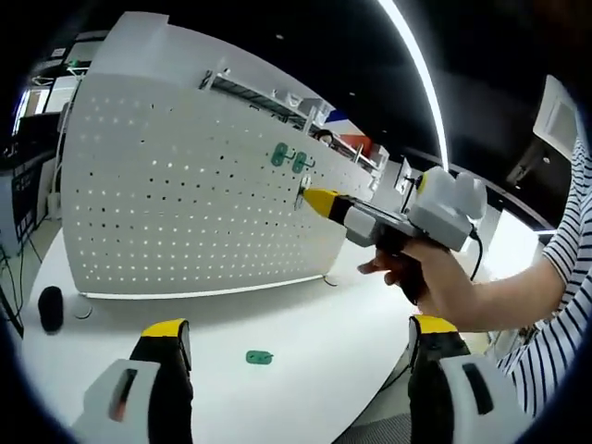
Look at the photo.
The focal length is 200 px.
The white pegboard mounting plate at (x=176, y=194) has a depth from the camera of 25 cm.
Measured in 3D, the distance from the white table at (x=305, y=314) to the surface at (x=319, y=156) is 37 cm.
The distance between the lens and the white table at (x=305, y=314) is 44 cm.
